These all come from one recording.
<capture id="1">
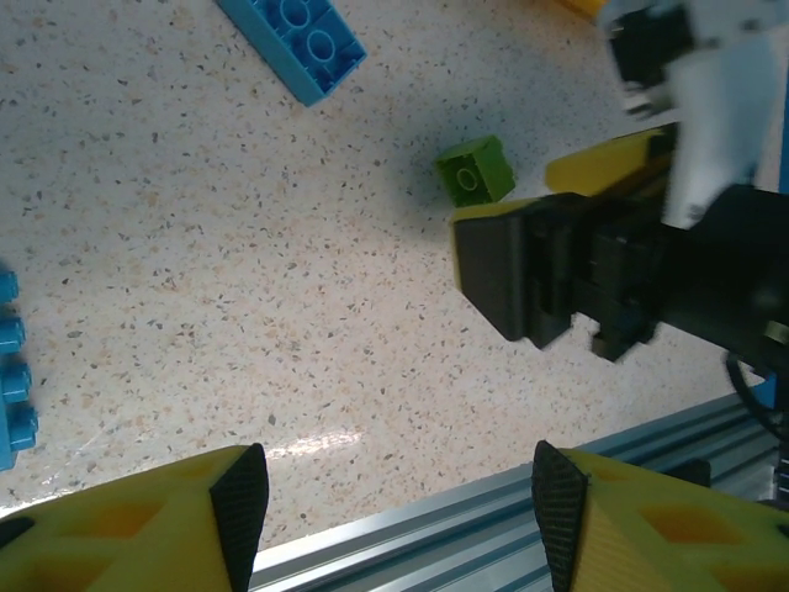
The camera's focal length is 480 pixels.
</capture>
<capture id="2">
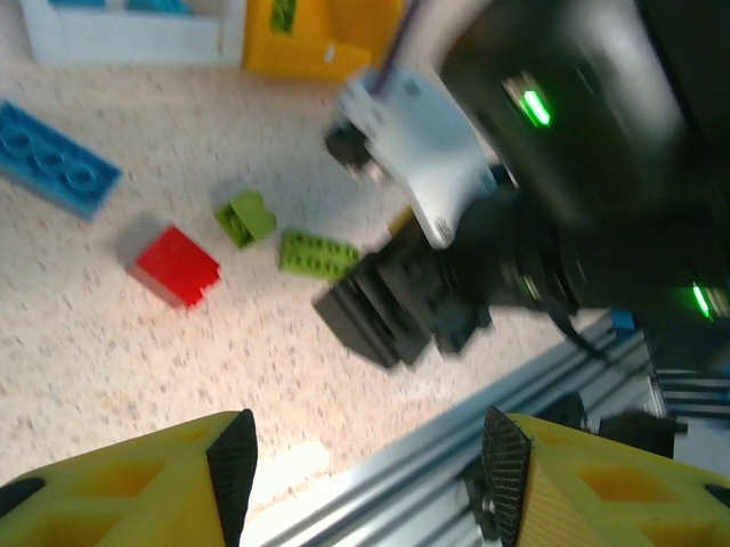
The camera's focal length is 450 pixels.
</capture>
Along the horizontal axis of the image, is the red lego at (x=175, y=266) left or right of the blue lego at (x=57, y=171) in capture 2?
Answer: right
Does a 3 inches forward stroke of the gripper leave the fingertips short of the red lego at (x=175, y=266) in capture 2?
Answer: yes
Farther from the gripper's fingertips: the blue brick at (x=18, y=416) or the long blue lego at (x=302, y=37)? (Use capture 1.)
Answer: the long blue lego
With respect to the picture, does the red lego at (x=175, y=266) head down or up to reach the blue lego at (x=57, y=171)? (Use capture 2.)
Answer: up
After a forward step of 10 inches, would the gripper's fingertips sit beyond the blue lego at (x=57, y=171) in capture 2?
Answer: yes
